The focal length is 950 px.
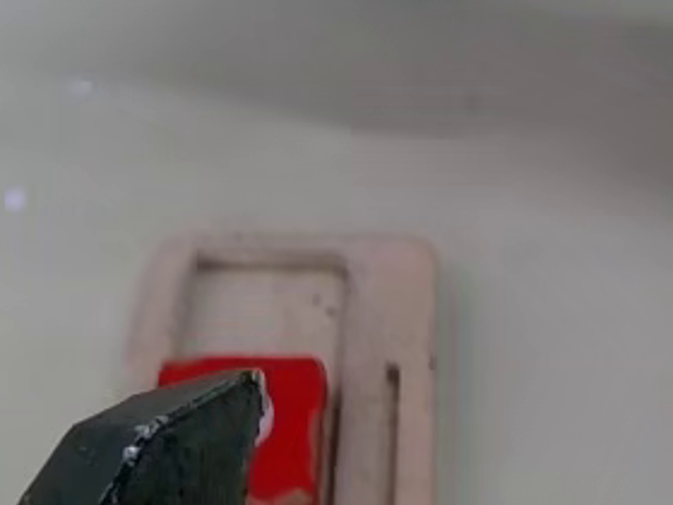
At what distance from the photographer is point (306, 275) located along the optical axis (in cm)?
20.1

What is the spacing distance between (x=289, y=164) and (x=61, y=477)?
15.4cm

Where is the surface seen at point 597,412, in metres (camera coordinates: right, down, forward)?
(0.051, 0.032, 0.181)

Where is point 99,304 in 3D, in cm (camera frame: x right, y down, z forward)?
(-4.9, 1.1, 21.0)

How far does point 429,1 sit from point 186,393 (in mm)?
176

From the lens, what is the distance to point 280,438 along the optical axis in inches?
6.86

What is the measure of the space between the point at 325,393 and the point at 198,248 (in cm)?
4.4

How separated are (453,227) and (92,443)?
0.139 metres

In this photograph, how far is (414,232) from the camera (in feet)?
0.680

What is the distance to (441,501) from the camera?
0.572ft

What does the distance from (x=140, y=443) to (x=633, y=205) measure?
15.7 centimetres

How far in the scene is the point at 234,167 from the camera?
8.86 inches

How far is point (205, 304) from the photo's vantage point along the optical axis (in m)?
0.201

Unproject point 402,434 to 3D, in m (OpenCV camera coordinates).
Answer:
(0.012, 0.034, 0.177)

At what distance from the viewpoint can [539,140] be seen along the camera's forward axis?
22.0 centimetres

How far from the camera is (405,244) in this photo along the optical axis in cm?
20.1

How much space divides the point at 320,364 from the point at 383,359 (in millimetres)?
12

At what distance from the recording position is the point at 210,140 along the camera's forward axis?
230mm

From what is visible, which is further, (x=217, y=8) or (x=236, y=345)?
(x=217, y=8)
